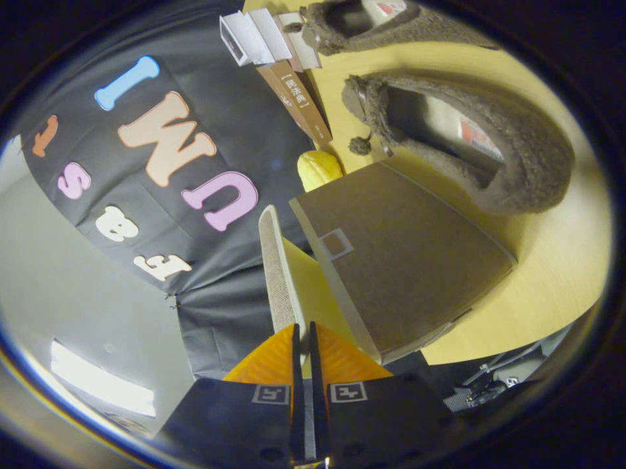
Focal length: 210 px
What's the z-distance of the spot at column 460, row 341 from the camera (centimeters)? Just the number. 29.8
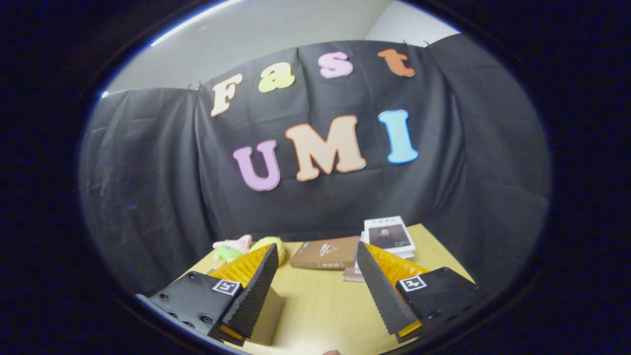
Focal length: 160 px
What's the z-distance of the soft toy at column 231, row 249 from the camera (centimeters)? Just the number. 63.6
